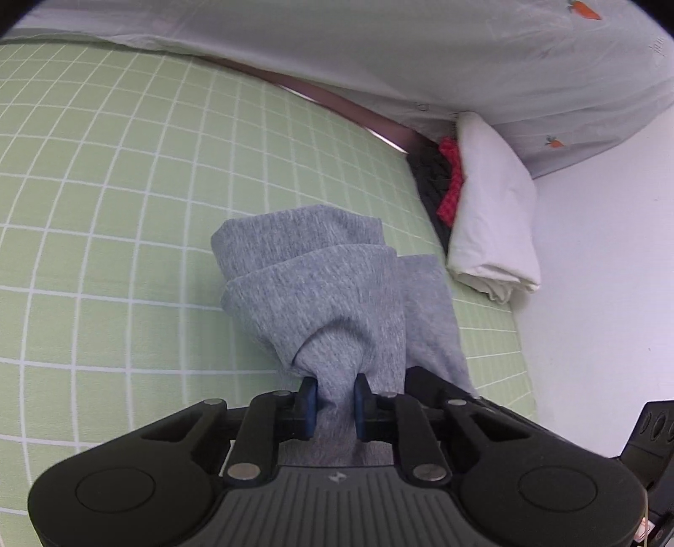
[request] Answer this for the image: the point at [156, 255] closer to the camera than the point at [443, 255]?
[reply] Yes
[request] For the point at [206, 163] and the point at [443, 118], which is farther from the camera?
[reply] The point at [443, 118]
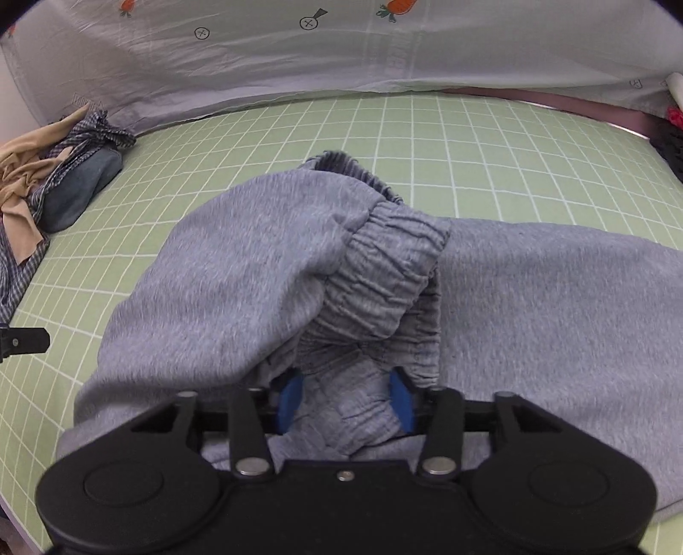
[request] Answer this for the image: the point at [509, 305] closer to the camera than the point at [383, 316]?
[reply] No
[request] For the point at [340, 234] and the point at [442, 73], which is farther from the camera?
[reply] The point at [442, 73]
